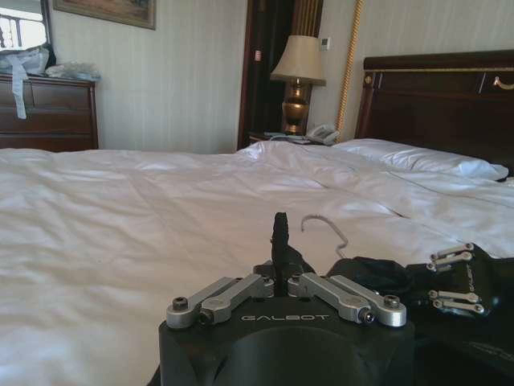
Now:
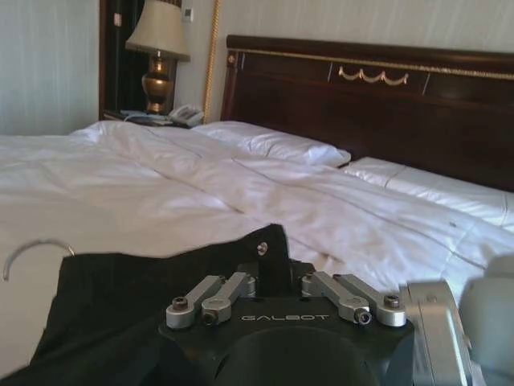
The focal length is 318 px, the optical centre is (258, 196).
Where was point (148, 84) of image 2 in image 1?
[287, 108]
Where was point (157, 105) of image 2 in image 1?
[293, 127]
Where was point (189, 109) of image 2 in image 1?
[325, 129]
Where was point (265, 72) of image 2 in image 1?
[404, 89]
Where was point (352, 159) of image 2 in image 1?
[511, 174]
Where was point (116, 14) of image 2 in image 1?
[257, 51]
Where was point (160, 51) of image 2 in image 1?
[299, 78]
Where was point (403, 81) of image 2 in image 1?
out of view
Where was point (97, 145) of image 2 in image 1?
[259, 161]
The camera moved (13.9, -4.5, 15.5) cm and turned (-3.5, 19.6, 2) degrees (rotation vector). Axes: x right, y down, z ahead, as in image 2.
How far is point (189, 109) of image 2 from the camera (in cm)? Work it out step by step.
Match in image 1: (325, 129)
Lens distortion: small
Without the rotation = (325, 129) rotated by (3.5, -19.6, -2) degrees = (212, 109)
Shift in x = 212 - 189 = 23 px
Pixels from centre = 212 - 258 = -46 px
Depth = (focal length × move right - pixels from centre × move ahead) / shift = (318 × 13.9 - (-46) × 15.5) / 23 = (4420.2 - (-713)) / 23 = 5133.2 / 23 = 223.2 cm
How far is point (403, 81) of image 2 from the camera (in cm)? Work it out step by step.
Match in image 1: out of view, so can't triangulate
Depth by eye ≈ 148.0 cm
